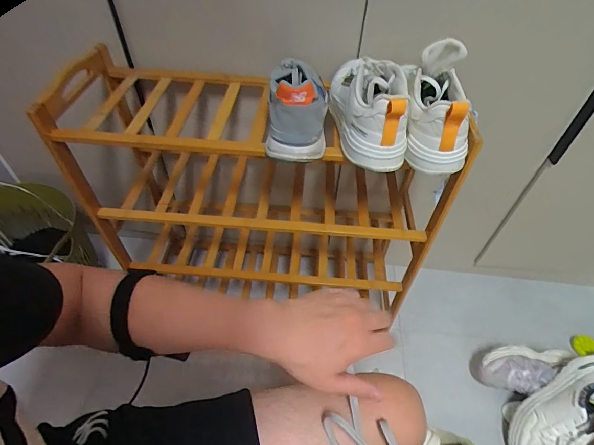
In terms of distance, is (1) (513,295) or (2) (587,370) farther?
(1) (513,295)

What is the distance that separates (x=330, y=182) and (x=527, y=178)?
0.491 metres

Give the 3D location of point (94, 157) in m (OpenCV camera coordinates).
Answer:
(-0.729, -0.235, 1.276)

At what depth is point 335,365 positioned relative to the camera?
364mm

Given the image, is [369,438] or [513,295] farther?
[513,295]

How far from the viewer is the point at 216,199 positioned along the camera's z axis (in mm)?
992

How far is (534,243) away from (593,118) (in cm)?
43.7

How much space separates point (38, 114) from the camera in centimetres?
54.7

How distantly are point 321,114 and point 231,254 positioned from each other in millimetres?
759

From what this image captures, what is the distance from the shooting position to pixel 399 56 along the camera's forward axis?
873 mm

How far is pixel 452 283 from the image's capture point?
1.139 m

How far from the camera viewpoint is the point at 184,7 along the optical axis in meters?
0.562

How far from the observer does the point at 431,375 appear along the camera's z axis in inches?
39.41

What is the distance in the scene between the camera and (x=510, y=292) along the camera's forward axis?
44.03 inches

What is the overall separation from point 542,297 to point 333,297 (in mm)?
1015

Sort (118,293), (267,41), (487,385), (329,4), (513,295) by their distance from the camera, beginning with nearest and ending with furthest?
(118,293) → (329,4) → (267,41) → (487,385) → (513,295)

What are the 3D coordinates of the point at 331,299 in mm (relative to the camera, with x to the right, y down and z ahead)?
(39, 88, 404)

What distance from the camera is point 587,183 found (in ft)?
2.907

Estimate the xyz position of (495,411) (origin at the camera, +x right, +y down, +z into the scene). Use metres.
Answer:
(0.513, 0.488, 0.913)

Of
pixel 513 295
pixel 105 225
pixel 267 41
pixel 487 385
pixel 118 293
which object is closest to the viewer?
pixel 118 293

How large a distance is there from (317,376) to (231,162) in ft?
2.103

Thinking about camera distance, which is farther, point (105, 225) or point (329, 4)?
point (105, 225)

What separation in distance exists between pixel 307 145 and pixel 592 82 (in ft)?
2.047
